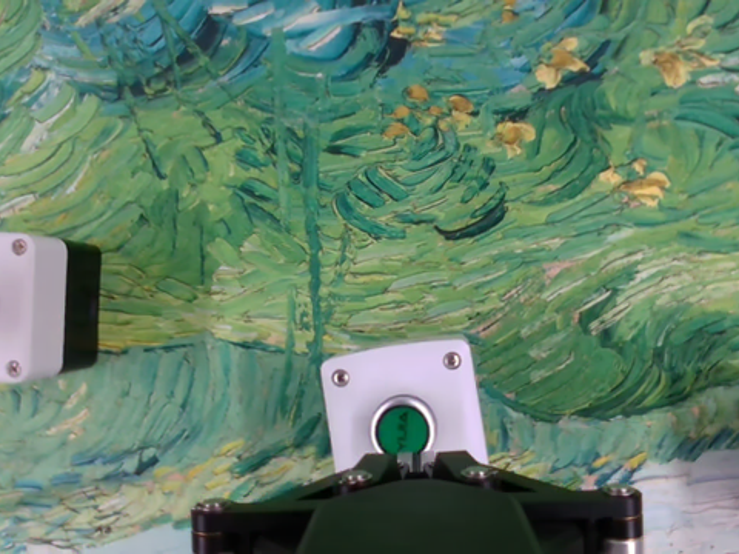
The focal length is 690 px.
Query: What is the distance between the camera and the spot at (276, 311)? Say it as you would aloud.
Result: Four hundred three millimetres.
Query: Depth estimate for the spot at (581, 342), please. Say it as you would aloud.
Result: Three hundred eighty millimetres.
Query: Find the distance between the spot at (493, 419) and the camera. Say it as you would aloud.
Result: Three hundred eighty-five millimetres.
